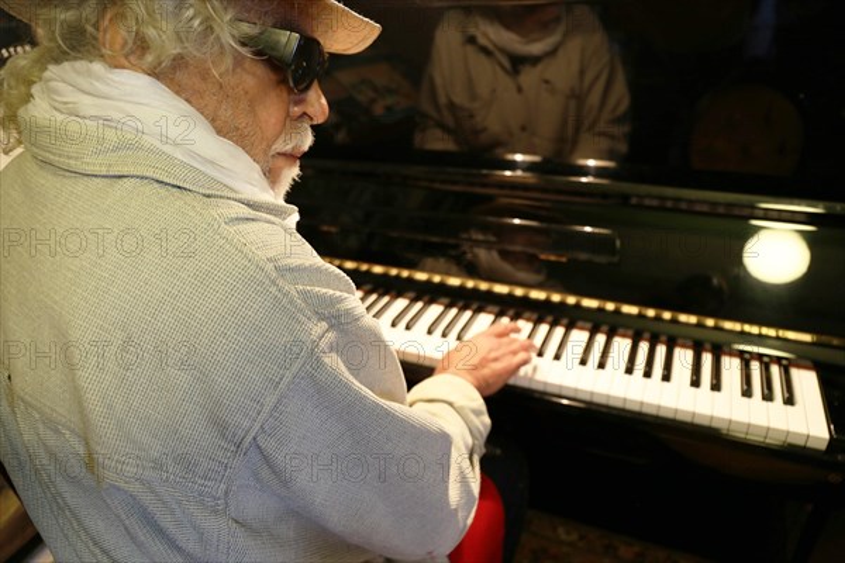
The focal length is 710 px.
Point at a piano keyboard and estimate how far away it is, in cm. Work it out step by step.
Pixel: (624, 366)
Opposite edges: (366, 307), (823, 413)
Size in the image = sqrt((823 - 366)**2 + (413 - 307)**2) = 469 px
Actual size ~ 71.6 cm
Distance = focal length * actual size / size in the image = 710 * 71.6 / 469 = 108.4 cm
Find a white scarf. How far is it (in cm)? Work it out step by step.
Pixel: (144, 120)
Opposite edges: (45, 72), (273, 196)
Size in the image = sqrt((273 - 45)**2 + (196 - 72)**2) = 260 px
Actual size ~ 25.4 cm
Distance = focal length * actual size / size in the image = 710 * 25.4 / 260 = 69.4 cm
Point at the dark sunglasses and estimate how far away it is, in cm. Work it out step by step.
Pixel: (290, 54)
Opposite edges: (242, 23), (321, 75)
Size in the image = sqrt((321 - 242)**2 + (75 - 23)**2) = 95 px
Actual size ~ 10.1 cm
Distance = focal length * actual size / size in the image = 710 * 10.1 / 95 = 75.5 cm
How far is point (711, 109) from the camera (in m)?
1.102
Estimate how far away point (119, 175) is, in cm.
67.9
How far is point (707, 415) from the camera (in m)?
1.008
